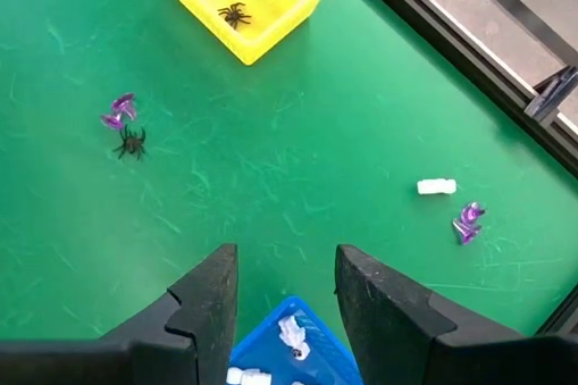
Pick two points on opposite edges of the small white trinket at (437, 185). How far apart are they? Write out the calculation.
True span: about 3.5 cm
Edges: (417, 187), (455, 185)
Span in the image = sqrt((455 - 417)^2 + (187 - 185)^2) = 38 px
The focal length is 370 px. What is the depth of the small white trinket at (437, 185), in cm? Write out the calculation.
Distance from the camera = focal length * true span / span in the image = 370 * 3.5 / 38 = 34.1 cm
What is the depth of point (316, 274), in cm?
31.7
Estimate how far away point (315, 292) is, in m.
0.314
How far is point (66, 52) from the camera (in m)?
0.349
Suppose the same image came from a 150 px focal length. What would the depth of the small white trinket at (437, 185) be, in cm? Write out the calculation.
Distance from the camera = focal length * true span / span in the image = 150 * 3.5 / 38 = 13.8 cm
